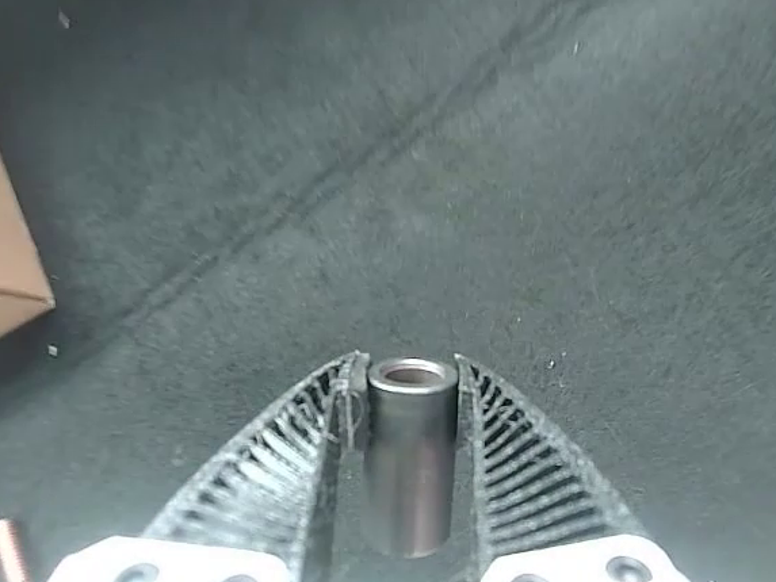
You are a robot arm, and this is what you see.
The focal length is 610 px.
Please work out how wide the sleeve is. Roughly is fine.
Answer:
That'd be about 2cm.
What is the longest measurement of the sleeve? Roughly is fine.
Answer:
close to 4cm
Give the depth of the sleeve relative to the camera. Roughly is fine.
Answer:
It's about 12cm away.
